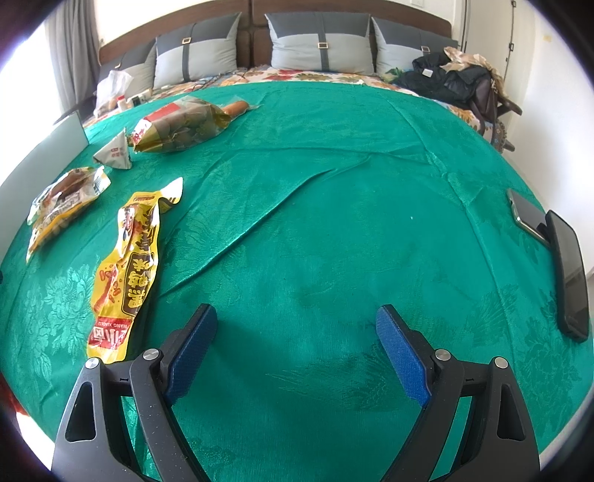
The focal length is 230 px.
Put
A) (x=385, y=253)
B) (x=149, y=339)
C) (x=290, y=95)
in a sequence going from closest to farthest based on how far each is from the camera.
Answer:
(x=149, y=339), (x=385, y=253), (x=290, y=95)

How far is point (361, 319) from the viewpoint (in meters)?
0.115

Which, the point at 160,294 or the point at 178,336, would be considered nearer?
the point at 178,336

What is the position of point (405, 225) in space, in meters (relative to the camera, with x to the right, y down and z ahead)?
(0.083, -0.015, 0.156)

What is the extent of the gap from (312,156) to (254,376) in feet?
0.638

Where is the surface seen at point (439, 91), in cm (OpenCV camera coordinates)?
(68.8, -72.6, 72.9)

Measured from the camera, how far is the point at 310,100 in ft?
1.121

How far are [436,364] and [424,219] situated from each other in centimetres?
12.9

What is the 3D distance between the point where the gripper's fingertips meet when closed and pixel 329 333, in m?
0.027

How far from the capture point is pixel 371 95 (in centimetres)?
39.3

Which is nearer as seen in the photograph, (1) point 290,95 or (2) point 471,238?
(2) point 471,238

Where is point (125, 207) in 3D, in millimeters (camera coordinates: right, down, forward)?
(-141, -32, 152)

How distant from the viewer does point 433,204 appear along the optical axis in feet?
0.560

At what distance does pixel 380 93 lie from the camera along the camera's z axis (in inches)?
16.30

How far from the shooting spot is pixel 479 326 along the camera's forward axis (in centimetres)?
10.3

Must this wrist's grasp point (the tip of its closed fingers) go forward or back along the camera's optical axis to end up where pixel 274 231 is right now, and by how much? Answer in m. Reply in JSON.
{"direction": "forward", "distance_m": 0.025}

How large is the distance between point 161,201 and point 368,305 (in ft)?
0.545

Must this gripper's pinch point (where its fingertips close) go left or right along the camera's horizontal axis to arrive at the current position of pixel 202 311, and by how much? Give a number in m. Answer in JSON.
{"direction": "left", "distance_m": 0.045}

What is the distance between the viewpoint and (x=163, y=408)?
43 mm

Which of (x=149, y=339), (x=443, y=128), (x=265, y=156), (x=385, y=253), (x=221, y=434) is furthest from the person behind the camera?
(x=443, y=128)

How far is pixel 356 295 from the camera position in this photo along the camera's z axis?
0.124 metres

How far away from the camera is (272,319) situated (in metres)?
0.116

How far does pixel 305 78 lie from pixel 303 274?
979mm

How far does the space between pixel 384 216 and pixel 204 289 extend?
0.441ft

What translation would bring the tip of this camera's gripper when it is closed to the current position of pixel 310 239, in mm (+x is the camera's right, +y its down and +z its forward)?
(10, -41, 20)

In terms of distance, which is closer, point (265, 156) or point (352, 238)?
point (352, 238)

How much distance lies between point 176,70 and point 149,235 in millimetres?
1389
